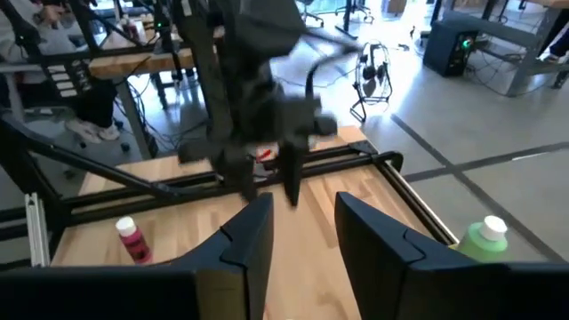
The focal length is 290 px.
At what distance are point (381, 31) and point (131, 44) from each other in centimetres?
381.2

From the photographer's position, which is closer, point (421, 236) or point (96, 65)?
point (421, 236)

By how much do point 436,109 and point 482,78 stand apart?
36.41 inches

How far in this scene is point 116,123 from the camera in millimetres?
2241

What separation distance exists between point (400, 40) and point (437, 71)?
1.054m

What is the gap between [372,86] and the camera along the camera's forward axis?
2.470 meters

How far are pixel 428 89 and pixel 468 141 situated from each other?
2.955 ft

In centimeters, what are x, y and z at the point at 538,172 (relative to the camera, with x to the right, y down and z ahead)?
(170.4, 10.9, 191.2)

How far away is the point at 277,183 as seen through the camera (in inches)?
27.39

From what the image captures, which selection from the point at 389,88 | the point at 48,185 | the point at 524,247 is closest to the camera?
the point at 48,185

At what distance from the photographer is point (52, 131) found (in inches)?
79.26

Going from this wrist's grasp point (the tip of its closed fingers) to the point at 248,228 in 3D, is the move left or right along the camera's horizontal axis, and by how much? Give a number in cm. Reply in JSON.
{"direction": "left", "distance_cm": 2.0}

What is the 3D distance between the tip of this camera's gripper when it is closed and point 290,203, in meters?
0.244

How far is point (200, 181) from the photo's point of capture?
27.18 inches

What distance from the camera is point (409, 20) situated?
457.2 centimetres

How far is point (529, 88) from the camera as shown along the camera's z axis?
283.7 cm

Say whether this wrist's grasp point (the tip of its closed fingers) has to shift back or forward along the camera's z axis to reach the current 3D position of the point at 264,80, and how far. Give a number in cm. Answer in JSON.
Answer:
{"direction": "forward", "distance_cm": 19.8}

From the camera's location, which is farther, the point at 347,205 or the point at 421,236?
the point at 347,205

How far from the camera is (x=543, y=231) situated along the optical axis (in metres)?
1.555

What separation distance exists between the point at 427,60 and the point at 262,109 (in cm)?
362.4

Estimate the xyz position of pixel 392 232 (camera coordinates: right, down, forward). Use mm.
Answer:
(27, 19, 72)

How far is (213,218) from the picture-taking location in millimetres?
618

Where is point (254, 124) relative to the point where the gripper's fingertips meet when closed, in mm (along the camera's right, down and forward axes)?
(-41, -52, 199)

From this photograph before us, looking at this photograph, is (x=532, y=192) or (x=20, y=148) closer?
(x=20, y=148)

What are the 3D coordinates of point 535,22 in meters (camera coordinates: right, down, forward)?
(2.249, -1.191, 2.556)

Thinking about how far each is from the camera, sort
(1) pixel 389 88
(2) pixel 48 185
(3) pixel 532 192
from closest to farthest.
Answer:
(2) pixel 48 185
(3) pixel 532 192
(1) pixel 389 88

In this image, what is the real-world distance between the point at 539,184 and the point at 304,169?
1946mm
